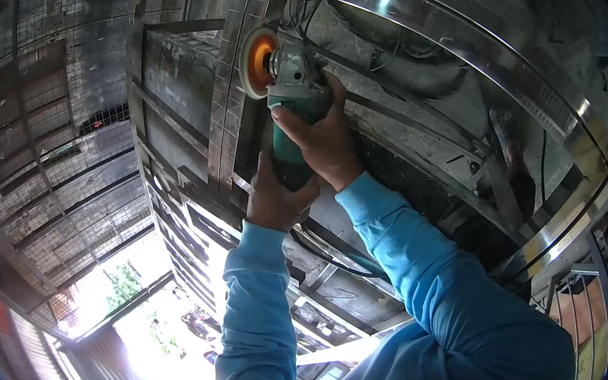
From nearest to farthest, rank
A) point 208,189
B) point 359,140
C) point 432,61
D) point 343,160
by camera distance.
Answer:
point 343,160 < point 359,140 < point 208,189 < point 432,61

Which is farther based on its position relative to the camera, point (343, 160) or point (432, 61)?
point (432, 61)

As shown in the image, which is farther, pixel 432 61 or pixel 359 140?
pixel 432 61

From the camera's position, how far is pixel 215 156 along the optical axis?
44.7 cm

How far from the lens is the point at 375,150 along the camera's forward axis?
0.325 m

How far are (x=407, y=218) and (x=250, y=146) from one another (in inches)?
11.78

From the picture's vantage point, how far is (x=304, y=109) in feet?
0.873

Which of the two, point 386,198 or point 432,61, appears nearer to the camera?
point 386,198

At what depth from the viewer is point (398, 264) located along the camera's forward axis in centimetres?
29.7

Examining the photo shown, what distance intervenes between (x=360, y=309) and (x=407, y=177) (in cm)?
39.2

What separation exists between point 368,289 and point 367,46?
0.868 metres

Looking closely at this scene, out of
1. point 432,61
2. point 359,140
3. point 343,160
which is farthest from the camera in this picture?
point 432,61

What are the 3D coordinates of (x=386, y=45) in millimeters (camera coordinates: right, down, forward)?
(326, -560, 756)

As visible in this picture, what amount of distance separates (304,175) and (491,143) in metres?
0.848

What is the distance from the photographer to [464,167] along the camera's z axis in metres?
0.814

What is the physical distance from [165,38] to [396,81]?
81.7 cm

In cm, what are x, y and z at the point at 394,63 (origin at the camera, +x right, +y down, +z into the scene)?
(35.6, -48.8, 78.1)

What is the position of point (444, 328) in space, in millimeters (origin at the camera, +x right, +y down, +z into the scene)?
(154, 160, 197)

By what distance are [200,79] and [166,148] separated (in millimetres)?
330

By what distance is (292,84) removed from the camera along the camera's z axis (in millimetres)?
252

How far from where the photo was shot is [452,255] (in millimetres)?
268

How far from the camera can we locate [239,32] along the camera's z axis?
27.8 centimetres

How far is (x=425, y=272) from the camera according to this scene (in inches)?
10.82
